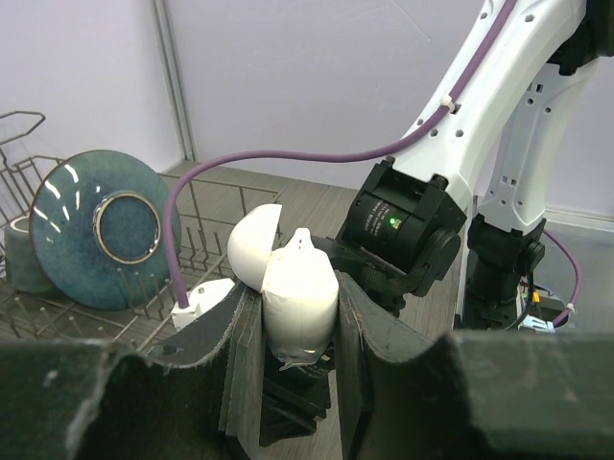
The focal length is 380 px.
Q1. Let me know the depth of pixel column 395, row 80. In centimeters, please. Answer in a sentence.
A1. In this image, the depth of pixel column 395, row 80 is roughly 73.4 centimeters.

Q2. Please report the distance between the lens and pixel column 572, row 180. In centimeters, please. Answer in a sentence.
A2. Pixel column 572, row 180 appears at a camera distance of 70.5 centimeters.

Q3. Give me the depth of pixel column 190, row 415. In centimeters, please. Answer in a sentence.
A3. Pixel column 190, row 415 has a depth from the camera of 5.4 centimeters.

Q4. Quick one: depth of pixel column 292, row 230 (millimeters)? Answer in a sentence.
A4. The camera sees pixel column 292, row 230 at a depth of 715 millimeters.

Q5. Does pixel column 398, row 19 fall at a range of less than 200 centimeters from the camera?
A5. yes

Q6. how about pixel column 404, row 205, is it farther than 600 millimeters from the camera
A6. no

